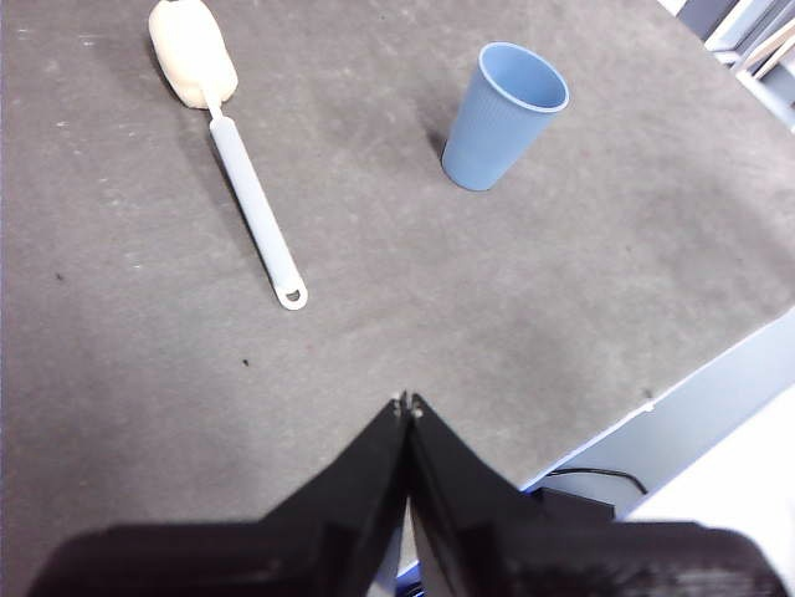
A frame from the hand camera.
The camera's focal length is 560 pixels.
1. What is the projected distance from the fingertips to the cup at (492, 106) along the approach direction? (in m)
0.365 m.
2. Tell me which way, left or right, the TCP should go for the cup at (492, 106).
Right.
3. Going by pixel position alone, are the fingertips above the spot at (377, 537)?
Yes.
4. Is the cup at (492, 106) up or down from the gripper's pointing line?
Up.
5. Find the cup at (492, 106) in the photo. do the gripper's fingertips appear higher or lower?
Lower.
